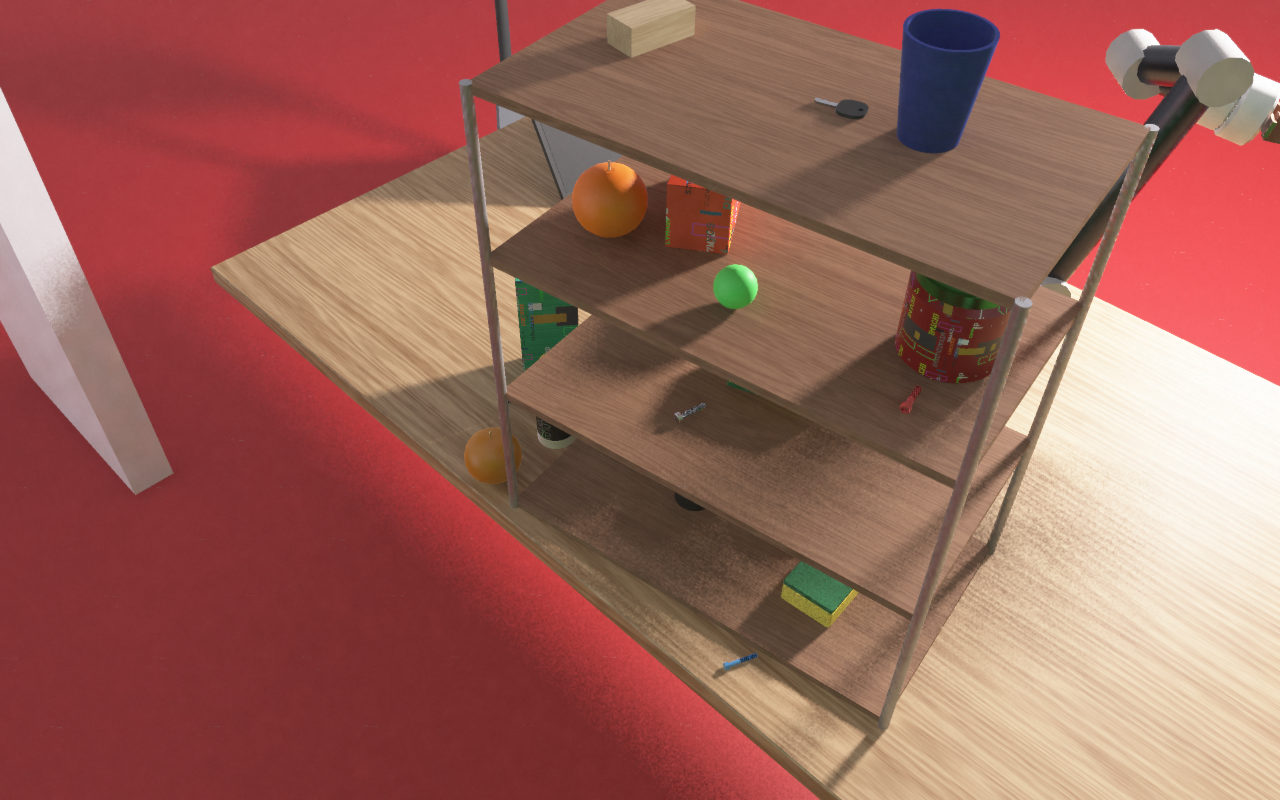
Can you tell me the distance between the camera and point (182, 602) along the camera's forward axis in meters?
2.008

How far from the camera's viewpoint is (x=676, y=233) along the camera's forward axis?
102.8 cm

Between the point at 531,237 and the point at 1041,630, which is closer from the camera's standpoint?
the point at 531,237

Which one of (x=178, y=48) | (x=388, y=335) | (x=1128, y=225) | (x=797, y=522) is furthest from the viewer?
(x=178, y=48)

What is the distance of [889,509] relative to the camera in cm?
104.4

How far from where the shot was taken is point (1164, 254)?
2798 millimetres

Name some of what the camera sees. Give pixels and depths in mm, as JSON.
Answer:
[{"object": "ball", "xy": [735, 286], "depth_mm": 947}, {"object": "cup", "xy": [941, 76], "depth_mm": 777}]

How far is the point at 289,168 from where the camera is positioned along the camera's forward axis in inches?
120.41

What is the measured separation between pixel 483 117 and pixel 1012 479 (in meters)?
2.472

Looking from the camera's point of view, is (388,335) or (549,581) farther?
(549,581)

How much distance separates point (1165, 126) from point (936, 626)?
0.635 m

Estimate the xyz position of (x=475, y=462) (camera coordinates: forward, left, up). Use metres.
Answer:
(1.275, 0.195, -0.074)

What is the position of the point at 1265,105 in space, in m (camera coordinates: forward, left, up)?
(1.274, -0.742, 0.349)

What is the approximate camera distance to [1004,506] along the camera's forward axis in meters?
1.184

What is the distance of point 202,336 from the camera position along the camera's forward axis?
2.542 m

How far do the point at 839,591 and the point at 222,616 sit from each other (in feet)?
4.285

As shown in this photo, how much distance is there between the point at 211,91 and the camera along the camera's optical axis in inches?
132.55

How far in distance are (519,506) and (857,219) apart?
65.3cm
